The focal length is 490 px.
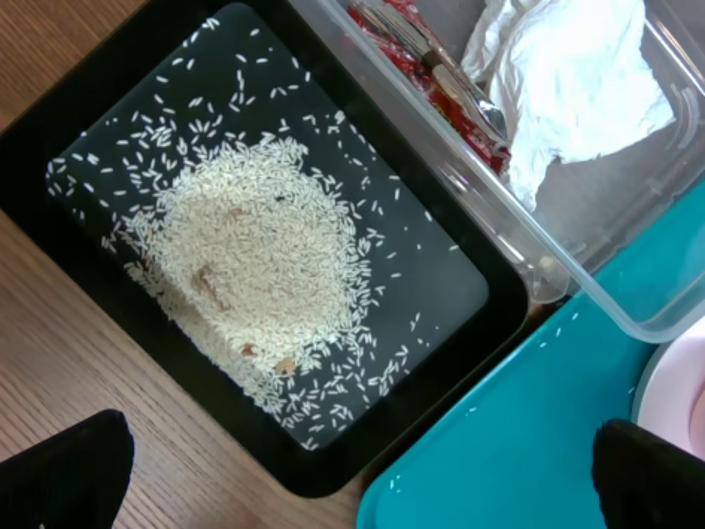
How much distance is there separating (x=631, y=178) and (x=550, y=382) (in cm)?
14.9

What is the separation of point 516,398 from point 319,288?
15.6 cm

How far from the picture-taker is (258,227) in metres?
0.308

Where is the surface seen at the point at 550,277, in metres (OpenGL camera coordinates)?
(0.133, -0.009, -0.320)

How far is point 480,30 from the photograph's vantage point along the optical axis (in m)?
0.280

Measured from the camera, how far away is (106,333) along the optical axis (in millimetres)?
312

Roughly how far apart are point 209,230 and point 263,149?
6.0cm

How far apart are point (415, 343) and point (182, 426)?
6.44 inches

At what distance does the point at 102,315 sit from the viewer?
311 millimetres

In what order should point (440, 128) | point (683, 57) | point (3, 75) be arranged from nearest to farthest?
point (440, 128) → point (3, 75) → point (683, 57)

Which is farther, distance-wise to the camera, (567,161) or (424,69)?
(567,161)

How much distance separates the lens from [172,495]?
32.5 centimetres

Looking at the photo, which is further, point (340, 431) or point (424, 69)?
point (340, 431)

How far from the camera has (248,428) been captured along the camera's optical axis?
0.310 m

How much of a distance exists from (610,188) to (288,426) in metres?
0.268

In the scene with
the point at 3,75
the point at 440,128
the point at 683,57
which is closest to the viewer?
the point at 440,128

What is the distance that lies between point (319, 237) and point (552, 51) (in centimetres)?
17.6

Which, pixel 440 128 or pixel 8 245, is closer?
pixel 440 128

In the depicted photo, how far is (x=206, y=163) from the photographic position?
0.302 metres

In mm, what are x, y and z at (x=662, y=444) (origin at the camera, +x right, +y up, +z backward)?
(51, -30, -77)

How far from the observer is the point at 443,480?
333mm

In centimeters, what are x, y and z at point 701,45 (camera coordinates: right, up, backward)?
(23.4, 14.7, -31.6)

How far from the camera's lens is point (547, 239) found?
0.895ft
